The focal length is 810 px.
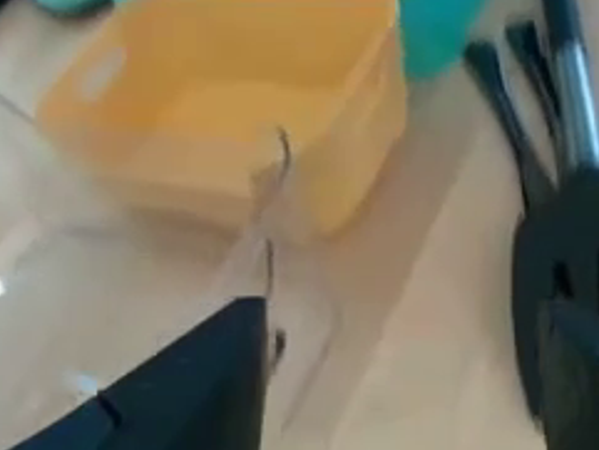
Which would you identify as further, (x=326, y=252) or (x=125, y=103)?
(x=125, y=103)

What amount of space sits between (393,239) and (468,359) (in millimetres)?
85

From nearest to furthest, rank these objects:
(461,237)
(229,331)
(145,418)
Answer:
1. (145,418)
2. (229,331)
3. (461,237)

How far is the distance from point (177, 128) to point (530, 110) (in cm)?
23.2

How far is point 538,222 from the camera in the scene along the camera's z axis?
361 mm

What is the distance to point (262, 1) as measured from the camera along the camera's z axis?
492 mm

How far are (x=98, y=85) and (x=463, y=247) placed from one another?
10.02 inches

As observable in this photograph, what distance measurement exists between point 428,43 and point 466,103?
0.04 m

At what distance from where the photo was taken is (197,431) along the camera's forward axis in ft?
0.23

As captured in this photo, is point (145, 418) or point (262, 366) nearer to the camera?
point (145, 418)

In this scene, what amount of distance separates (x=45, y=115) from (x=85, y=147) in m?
0.03

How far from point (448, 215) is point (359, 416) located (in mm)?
120

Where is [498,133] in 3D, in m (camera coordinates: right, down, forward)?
(0.112, -0.052, 0.449)

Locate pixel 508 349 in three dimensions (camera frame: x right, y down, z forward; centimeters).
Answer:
(9.3, 5.5, 35.8)

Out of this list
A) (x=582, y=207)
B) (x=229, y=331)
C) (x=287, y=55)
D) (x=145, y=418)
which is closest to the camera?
(x=145, y=418)

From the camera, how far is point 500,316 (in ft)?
1.22

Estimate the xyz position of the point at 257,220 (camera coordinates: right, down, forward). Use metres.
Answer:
(-0.022, -0.003, 0.429)

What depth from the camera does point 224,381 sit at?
8.1cm

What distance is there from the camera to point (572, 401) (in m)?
0.09

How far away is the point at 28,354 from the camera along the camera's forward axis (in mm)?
457

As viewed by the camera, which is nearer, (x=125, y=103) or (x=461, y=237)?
(x=461, y=237)

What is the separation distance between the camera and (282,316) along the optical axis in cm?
41.3

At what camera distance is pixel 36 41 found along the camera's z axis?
2.339 feet
